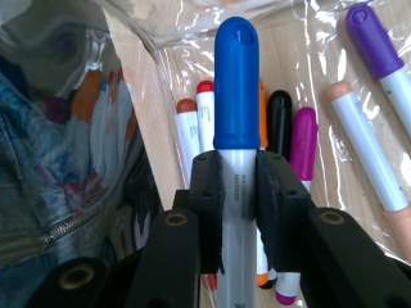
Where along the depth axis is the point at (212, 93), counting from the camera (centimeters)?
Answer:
Approximately 18.9 centimeters.
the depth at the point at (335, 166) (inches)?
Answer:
Approximately 7.5 inches.
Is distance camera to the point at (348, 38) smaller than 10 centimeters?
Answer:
No.
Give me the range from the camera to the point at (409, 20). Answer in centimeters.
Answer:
Approximately 17.5 centimeters.
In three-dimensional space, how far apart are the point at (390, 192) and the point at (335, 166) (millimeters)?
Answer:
Approximately 37 millimeters.
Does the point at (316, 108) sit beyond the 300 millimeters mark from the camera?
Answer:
No.
